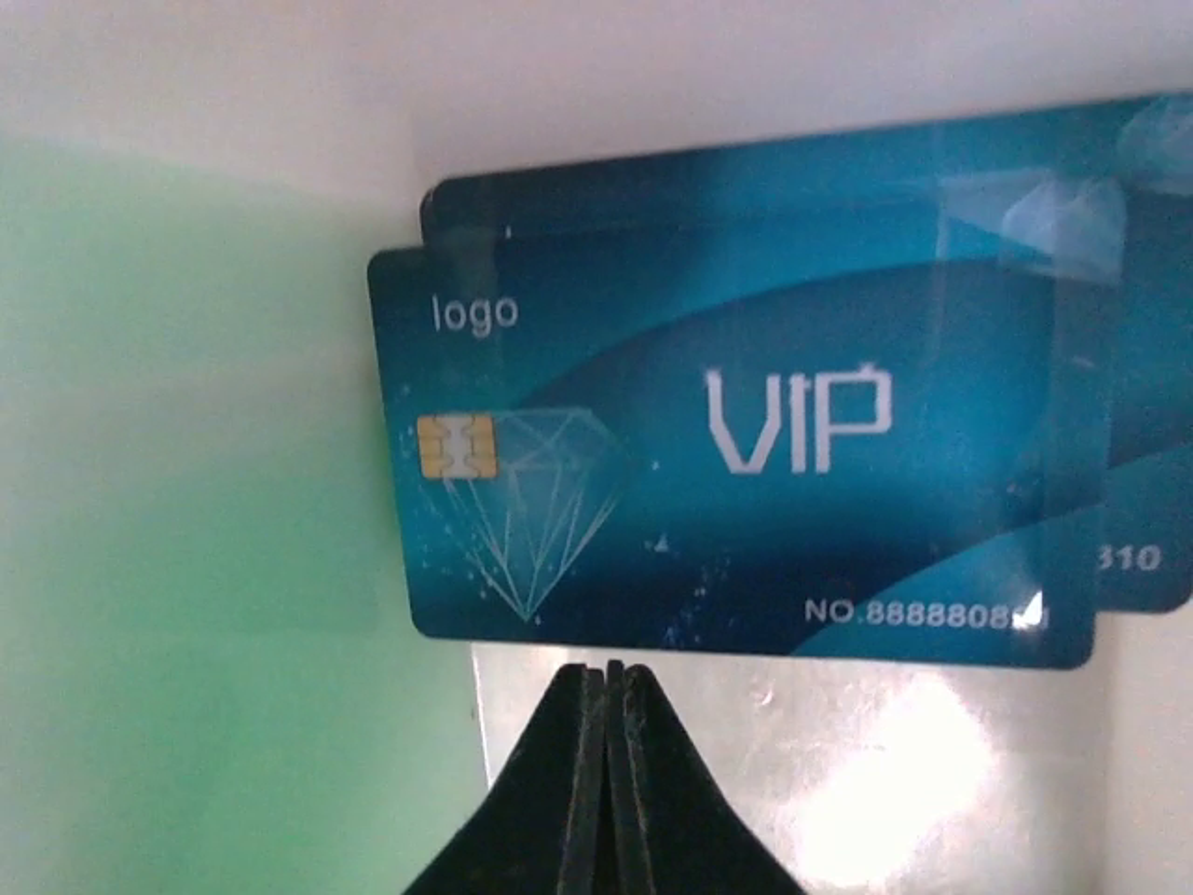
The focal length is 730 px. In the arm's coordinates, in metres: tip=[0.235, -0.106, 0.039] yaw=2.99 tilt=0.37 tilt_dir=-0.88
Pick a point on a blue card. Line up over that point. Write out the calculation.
Blue card: at (809, 429)
Going straight down, the gripper lands at: (628, 664)
Error right in the picture ≈ 0.024 m
Error up in the picture ≈ 0.038 m
Picture right, in the arm's axes = (cos(yaw), sin(yaw)) = (cos(2.99), sin(2.99)) = (-0.989, 0.151)
Picture up, in the arm's axes = (-sin(yaw), cos(yaw)) = (-0.151, -0.989)
Move = error right × picture right + error up × picture up = 0.024 × (-0.989, 0.151) + 0.038 × (-0.151, -0.989) = (-0.029, -0.034) m
Target = tip + move = (0.235, -0.106) + (-0.029, -0.034) = (0.206, -0.140) m
Distance to move = √((-0.029)² + (-0.034)²) = 0.045 m
Already lined up (within 0.02 m)? 0.045 ≥ 0.02, so no
